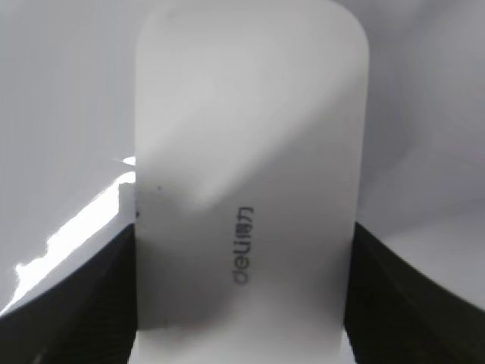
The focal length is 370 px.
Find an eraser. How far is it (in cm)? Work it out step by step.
Pixel: (246, 152)
Endpoints: (136, 180), (358, 184)
Apparent span = √((358 - 136)² + (184 - 180)²) = 222 px
Actual span ≈ 5.9 cm
Distance from the camera = focal length × actual span / apparent span = 370 × 5.9 / 222 = 9.8 cm
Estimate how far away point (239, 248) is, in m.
0.102
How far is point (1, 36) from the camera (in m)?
0.126
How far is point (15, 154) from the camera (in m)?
0.133
